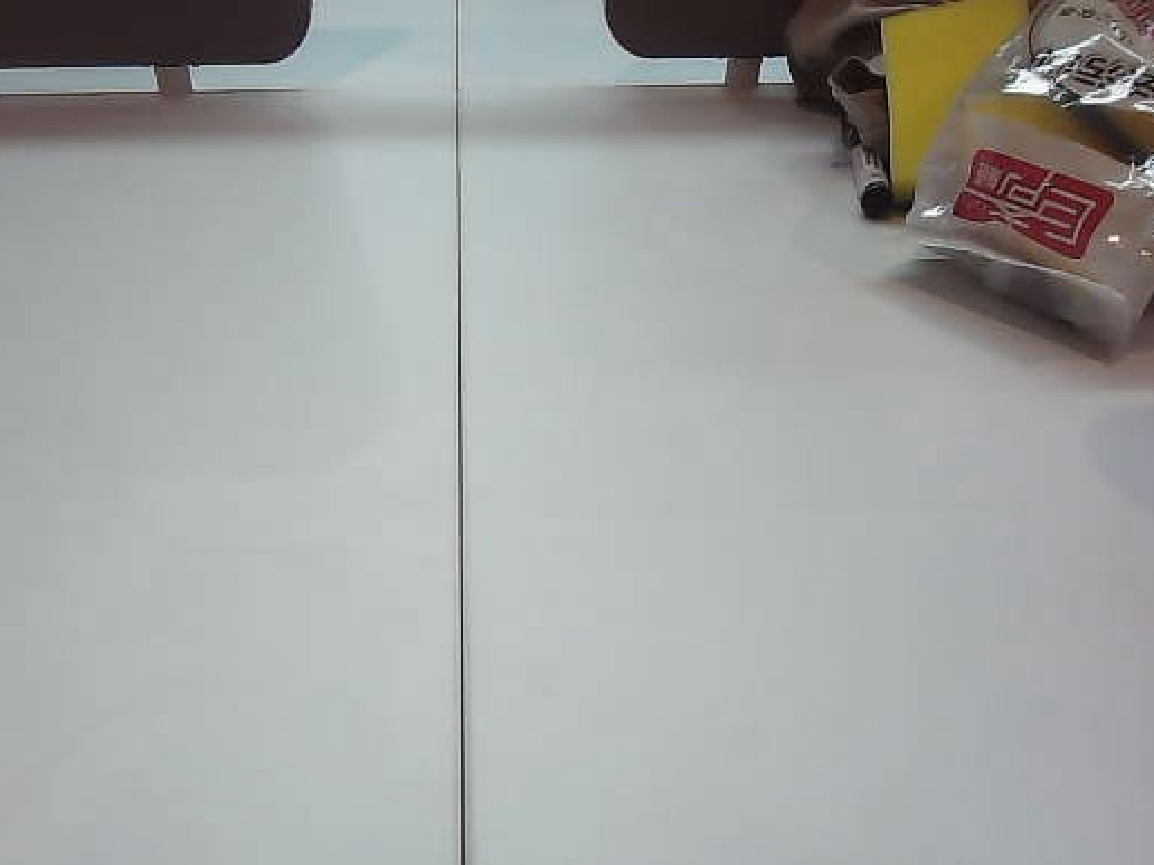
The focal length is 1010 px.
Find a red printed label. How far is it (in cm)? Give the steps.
Position in the image: (1058, 211)
Endpoints: (969, 179), (1097, 226)
Size in the image = √((1097 - 969)² + (226 - 179)²) = 136 px
Actual size ≈ 5.7 cm
Depth = focal length × actual size / size in the image = 1010 × 5.7 / 136 = 42.3 cm
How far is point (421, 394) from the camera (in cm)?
39.4
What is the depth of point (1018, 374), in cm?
40.2
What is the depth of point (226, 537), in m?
0.325
